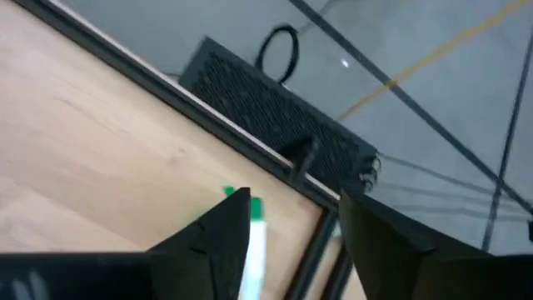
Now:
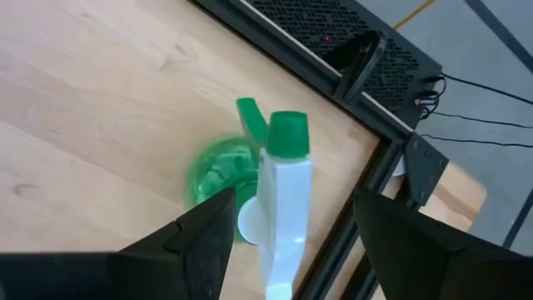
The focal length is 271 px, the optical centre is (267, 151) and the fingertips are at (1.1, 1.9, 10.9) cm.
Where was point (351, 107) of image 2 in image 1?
[300, 187]
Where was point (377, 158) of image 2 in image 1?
[321, 223]
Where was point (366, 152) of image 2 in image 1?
[313, 219]
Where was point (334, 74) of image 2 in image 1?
[285, 164]
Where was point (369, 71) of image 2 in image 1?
[310, 161]
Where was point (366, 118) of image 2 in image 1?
[311, 194]
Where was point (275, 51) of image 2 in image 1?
[242, 148]
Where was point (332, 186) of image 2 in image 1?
[289, 244]
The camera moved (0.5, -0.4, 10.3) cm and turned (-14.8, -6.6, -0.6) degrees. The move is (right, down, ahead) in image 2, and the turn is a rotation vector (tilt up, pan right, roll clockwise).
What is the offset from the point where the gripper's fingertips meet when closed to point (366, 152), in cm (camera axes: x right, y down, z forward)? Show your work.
In image 1: (313, 219)
Lens distortion: small
Without the rotation = (313, 219) rotated by (14.8, 6.6, 0.6) degrees = (344, 149)
Parallax in x = 344 - 366 = -22 px
Pixels from centre = 344 - 267 = 77 px
Depth = (focal length × move right - pixels from centre × move ahead) / parallax = (271 × 0.5 - 77 × 10.3) / (-22) = (135.5 - 793.1) / (-22) = -657.6 / (-22) = 29.9 cm
Right of the camera = (x - centre x) × depth / focal length = (366 - 267) × 29.9 / 271 = 10.9 cm
Down from the camera = (y - centre y) × depth / focal length = (152 - 151) × 29.9 / 271 = 0.1 cm
Offset = (right, down, depth) - fingertips = (10.9, 0.1, 29.9) - (1.1, 1.9, 10.9) = (9.8, -1.8, 19.0) cm
Between the fingers? no
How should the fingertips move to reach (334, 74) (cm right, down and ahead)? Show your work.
In image 1: (285, 164)
Lens distortion: small
Without the rotation = (285, 164) rotated by (14.8, 6.6, 0.6) degrees = (318, 93)
Parallax in y = 93 - 74 = 19 px
Pixels from centre = 93 - 151 = -58 px
Depth = (focal length × move down - pixels from centre × move ahead) / parallax = (271 × (-0.4) - (-58) × 10.3) / 19 = (-108.4 - (-597.4)) / 19 = 489 / 19 = 25.7 cm
Right of the camera = (x - centre x) × depth / focal length = (334 - 267) × 25.7 / 271 = 6.4 cm
Down from the camera = (y - centre y) × depth / focal length = (74 - 151) × 25.7 / 271 = -7.3 cm
Offset = (right, down, depth) - fingertips = (6.4, -7.3, 25.7) - (1.1, 1.9, 10.9) = (5.3, -9.2, 14.8) cm
Between the fingers? no
